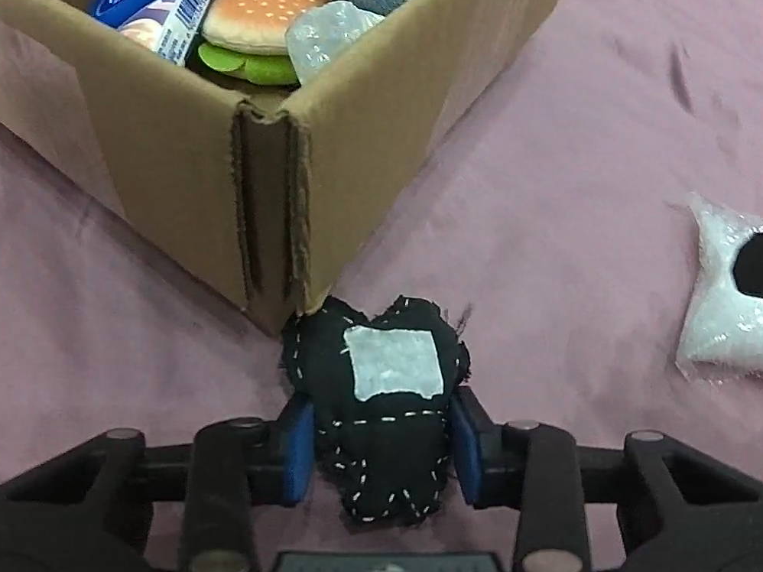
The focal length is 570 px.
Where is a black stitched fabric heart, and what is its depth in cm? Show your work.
Location: (386, 404)
Edges: (374, 316), (379, 525)
Size in pixels = √((379 - 374)² + (525 - 316)²) = 209 px
Physical size ≈ 5.2 cm
Depth = focal length · physical size / size in pixels = 570 · 5.2 / 209 = 14.2 cm
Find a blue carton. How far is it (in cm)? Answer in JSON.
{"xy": [160, 6], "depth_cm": 16.7}
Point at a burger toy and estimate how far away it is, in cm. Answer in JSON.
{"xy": [260, 25], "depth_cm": 18.1}
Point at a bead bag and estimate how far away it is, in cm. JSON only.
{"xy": [753, 320], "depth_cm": 16.2}
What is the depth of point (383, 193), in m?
0.152
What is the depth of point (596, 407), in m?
0.166
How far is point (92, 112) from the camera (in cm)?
11.1
